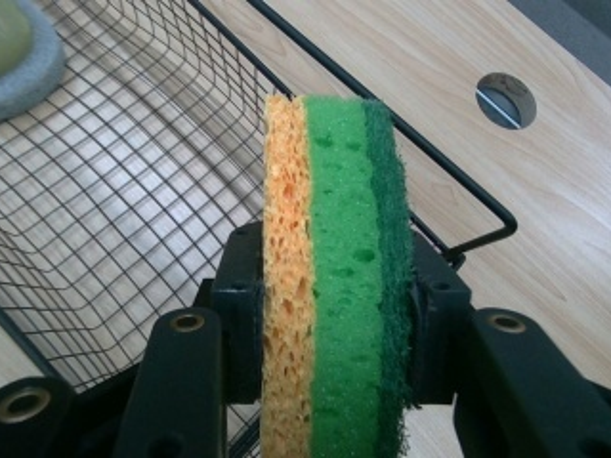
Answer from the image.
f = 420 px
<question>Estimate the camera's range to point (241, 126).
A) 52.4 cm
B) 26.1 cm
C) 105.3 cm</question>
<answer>B)</answer>
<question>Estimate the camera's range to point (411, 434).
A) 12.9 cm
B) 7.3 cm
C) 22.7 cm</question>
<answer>C)</answer>
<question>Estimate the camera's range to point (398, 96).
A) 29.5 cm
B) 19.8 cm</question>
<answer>A)</answer>
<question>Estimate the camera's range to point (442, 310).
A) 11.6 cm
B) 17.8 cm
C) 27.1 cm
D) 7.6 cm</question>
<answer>D)</answer>
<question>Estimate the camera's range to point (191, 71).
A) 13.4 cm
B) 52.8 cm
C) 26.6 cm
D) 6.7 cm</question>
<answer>C)</answer>
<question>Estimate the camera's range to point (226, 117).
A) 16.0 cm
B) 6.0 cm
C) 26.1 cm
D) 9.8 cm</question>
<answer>C)</answer>
